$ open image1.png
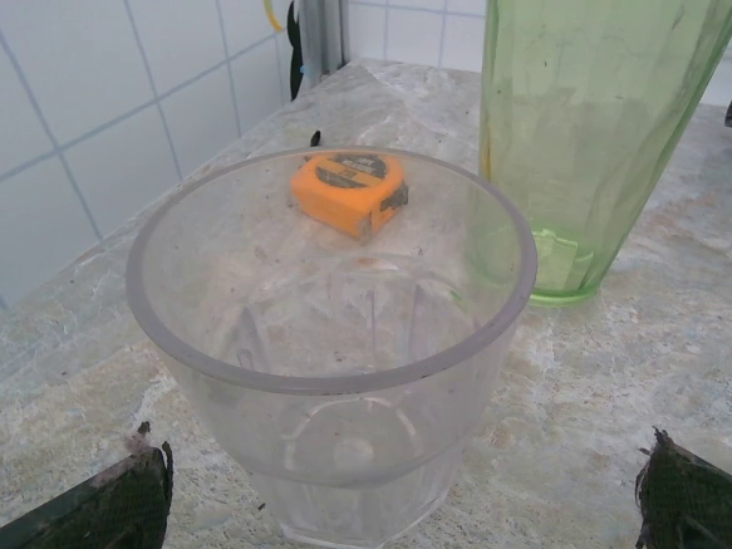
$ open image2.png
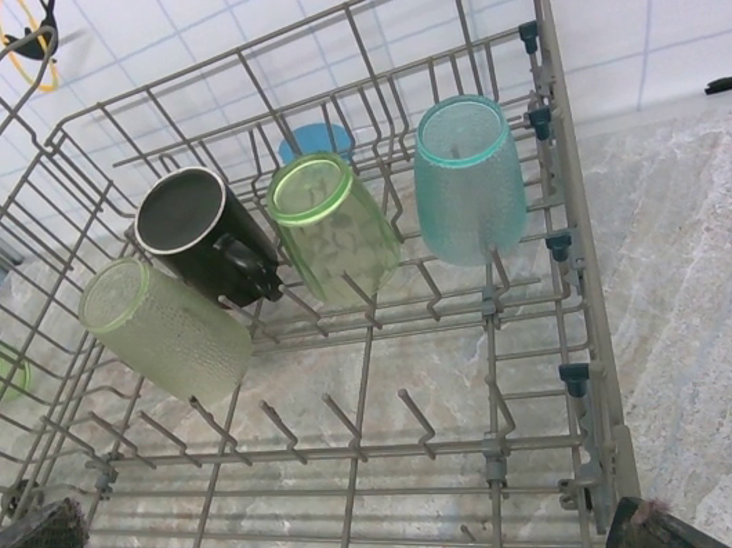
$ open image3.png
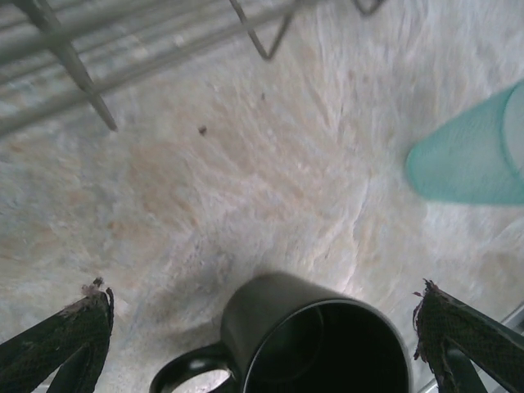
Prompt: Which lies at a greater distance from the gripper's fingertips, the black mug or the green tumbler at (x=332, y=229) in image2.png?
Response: The black mug

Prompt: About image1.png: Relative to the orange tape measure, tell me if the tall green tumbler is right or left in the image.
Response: Right

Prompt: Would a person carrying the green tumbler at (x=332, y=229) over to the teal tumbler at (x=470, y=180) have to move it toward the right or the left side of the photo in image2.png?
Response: Right

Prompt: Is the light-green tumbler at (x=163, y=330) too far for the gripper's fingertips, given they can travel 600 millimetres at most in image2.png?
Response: Nope

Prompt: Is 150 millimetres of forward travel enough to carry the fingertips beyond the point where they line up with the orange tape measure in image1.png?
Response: Yep

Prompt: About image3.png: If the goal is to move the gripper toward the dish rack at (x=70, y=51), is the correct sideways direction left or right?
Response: Left

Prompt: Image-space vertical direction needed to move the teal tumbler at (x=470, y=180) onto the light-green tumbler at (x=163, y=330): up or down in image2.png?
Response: Down

